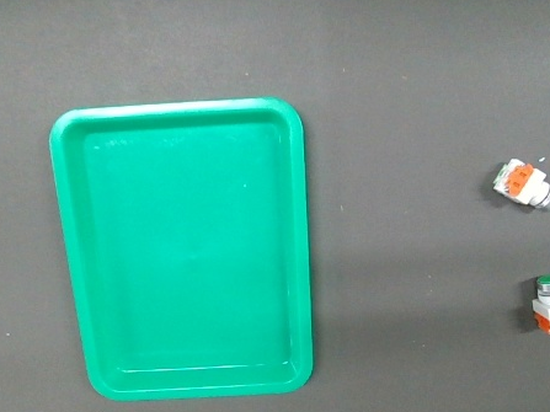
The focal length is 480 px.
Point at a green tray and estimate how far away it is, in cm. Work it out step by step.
Position in the image: (182, 206)
Opposite edges: (174, 103), (191, 396)
Size in pixels = sqrt((191 - 174)^2 + (396 - 103)^2) = 293 px
Real size ≈ 33.0 cm
Distance = focal length * real size / size in pixels = 480 * 33.0 / 293 = 54.1 cm
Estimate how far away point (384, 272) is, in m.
0.56
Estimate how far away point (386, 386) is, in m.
0.59
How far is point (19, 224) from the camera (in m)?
0.54
